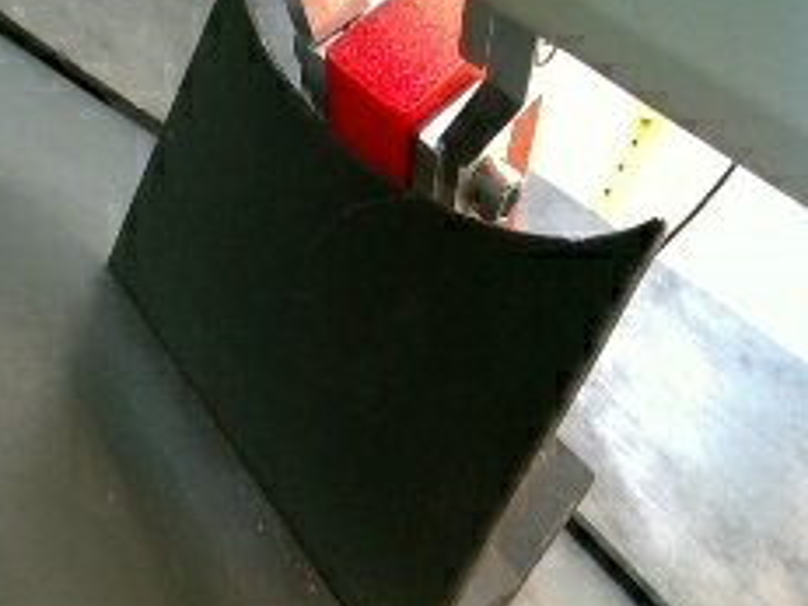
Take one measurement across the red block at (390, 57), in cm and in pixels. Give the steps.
Actual size: about 2.5 cm
Opposite edges: (350, 29), (447, 98)
Size in pixels = sqrt((447 - 350)^2 + (98 - 29)^2) = 119 px
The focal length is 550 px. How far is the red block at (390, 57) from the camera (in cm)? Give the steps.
Depth = focal length * actual size / size in pixels = 550 * 2.5 / 119 = 11.6 cm
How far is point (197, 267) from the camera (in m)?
0.139
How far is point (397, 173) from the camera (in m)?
0.119
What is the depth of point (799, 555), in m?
0.283
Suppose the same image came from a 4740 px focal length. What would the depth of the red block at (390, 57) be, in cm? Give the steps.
Depth = focal length * actual size / size in pixels = 4740 * 2.5 / 119 = 99.6 cm
